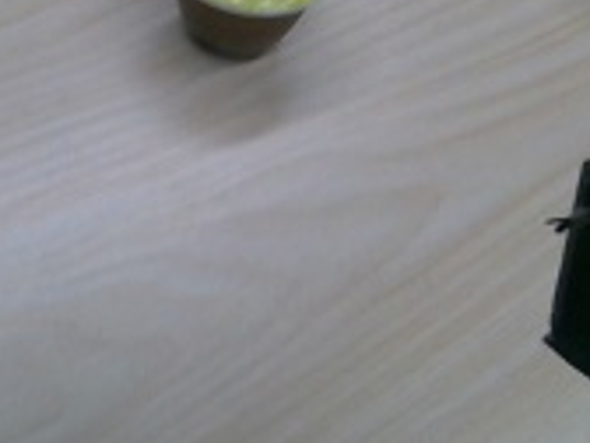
Q: Is the surface at <549, 247> farther from the camera than the surface at <191, 342>, or is it the other way around?
A: the surface at <549, 247>
Q: The surface at <272, 142> and the surface at <426, 279>: distance (inches)? Round it.
A: 2 inches
Q: Could you estimate how far the surface at <426, 279> is from the camera (inches)? Round it.
A: 9 inches
Q: Camera-to-surface at <254, 275> range (inches)? Round it.
A: 8 inches
Q: The surface at <430, 430> is how far from the camera (inches)? Round it.
A: 8 inches
